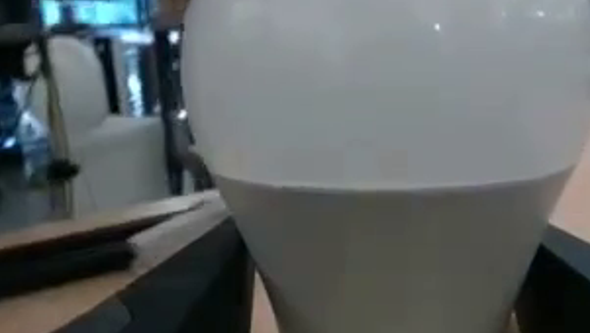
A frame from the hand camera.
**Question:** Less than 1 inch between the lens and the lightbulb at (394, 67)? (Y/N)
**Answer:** N

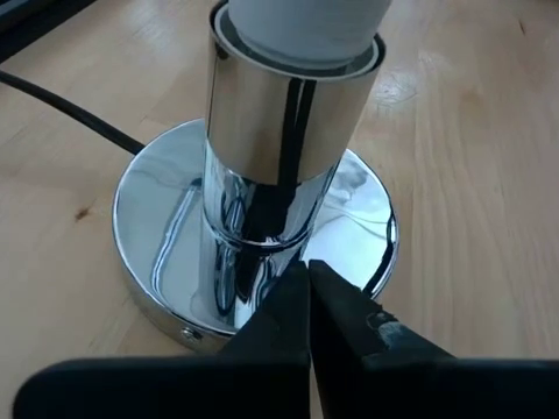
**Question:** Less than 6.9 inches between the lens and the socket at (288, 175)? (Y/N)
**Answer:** Y

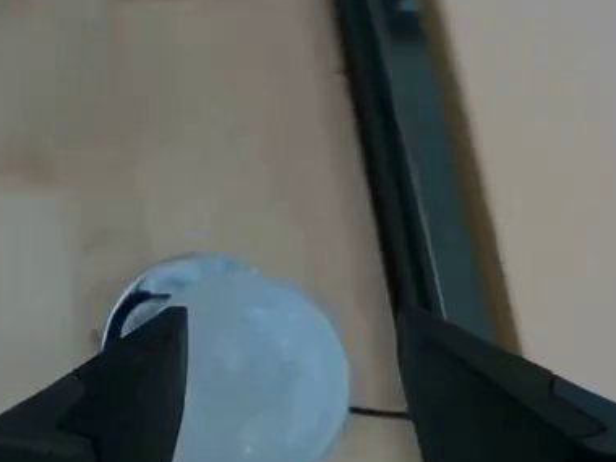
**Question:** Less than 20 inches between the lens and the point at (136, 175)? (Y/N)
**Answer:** Y

